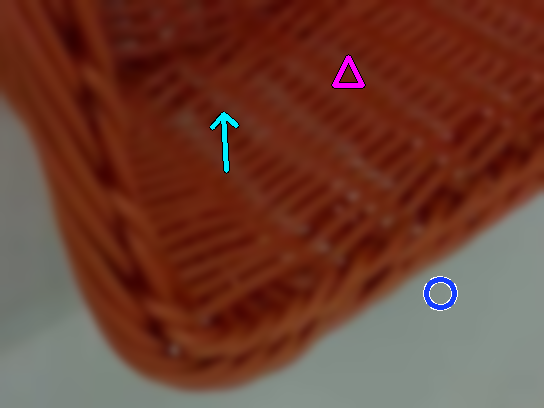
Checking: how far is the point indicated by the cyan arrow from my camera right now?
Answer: around 0.284 metres
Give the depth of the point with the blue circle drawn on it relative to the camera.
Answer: around 0.446 metres
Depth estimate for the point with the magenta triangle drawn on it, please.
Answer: around 0.298 metres
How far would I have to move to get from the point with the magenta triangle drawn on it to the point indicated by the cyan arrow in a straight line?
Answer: around 0.037 metres
